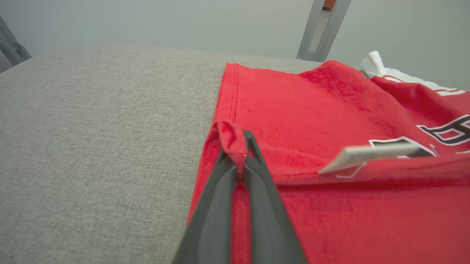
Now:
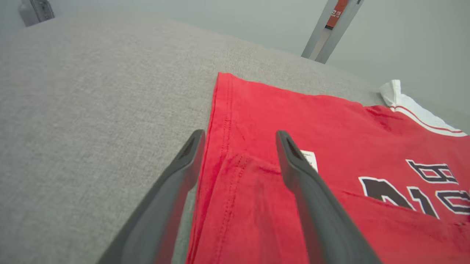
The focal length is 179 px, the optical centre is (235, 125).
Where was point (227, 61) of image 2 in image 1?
[191, 97]
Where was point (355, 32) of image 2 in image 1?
[359, 12]
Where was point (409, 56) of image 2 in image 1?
[428, 28]
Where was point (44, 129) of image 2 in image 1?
out of view
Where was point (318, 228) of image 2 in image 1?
on the gripper
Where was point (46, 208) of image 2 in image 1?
out of view
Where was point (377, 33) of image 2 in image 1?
[385, 8]
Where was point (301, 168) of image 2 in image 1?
on the gripper
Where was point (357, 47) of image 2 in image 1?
[363, 28]
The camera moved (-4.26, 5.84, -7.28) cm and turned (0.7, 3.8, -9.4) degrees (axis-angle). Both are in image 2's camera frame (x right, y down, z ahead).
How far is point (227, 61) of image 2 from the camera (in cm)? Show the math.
Match in image 1: (191, 97)
Lens distortion: small
With the camera's turn undone = (191, 97) rotated by (-0.7, -3.8, 9.4) degrees = (183, 91)
Shift in x = 183 - 227 = -44 px
Pixels from centre = 183 - 235 = -52 px
Depth = (focal length * move right - pixels from centre * move ahead) / shift = (179 * (-4.26) - (-52) * (-7.28)) / (-44) = (-762.54 - 378.56) / (-44) = -1141.1 / (-44) = 25.9 cm
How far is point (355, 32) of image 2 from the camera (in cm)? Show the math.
Match in image 1: (359, 12)
Lens distortion: too large to triangulate
Depth ≈ 58.4 cm
